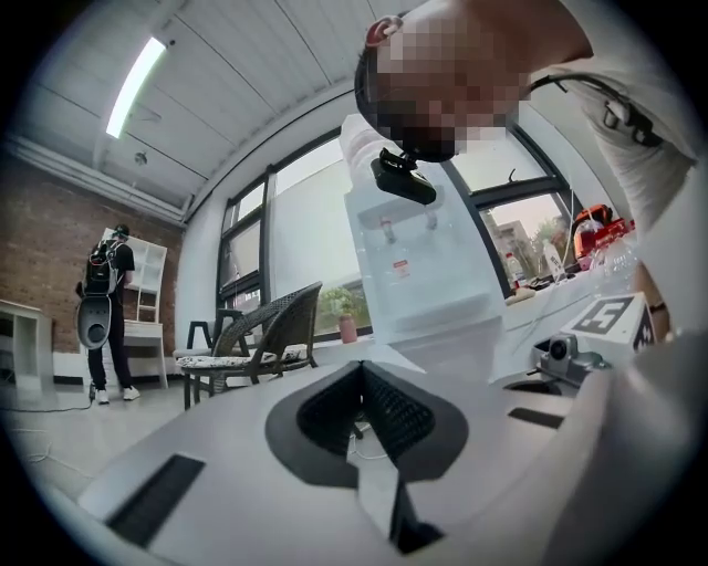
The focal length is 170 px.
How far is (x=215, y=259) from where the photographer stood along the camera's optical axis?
177.1cm

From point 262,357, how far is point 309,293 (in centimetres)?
20.9

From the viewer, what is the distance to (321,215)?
139.7cm

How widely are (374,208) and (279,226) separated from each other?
4.889ft

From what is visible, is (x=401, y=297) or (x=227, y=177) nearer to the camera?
(x=401, y=297)

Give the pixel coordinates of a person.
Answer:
(127, 259)

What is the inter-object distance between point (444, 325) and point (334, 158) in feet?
6.160

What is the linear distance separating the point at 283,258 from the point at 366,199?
1.261 meters

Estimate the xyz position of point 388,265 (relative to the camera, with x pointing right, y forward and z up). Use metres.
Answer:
(0.075, 0.410, 0.035)

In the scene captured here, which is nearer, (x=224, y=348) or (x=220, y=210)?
(x=224, y=348)

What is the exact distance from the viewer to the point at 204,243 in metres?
1.659

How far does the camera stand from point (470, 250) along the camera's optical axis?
0.332 metres

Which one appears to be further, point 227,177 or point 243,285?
point 227,177

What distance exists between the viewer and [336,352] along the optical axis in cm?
74.1

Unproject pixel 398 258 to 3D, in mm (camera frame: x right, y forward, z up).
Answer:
(100, 408, 54)

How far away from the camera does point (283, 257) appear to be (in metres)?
1.471

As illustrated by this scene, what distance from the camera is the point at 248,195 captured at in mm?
2063

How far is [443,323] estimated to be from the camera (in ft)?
1.016
